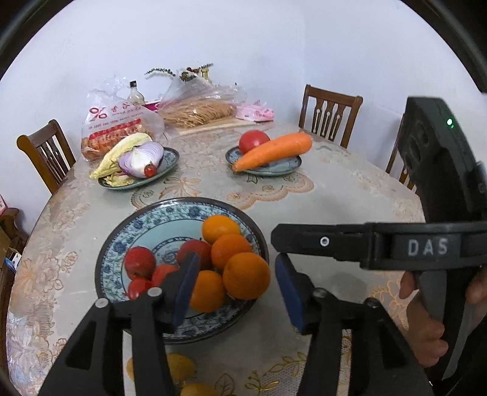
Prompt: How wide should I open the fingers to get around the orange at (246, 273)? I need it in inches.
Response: Approx. 1.3 inches

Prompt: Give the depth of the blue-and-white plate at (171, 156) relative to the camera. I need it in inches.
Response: Approx. 14.5 inches

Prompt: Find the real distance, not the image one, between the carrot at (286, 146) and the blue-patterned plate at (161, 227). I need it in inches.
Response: Approx. 9.6 inches

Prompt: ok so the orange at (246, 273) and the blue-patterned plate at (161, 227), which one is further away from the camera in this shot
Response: The blue-patterned plate

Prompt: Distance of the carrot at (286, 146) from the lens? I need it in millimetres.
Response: Approx. 311 millimetres

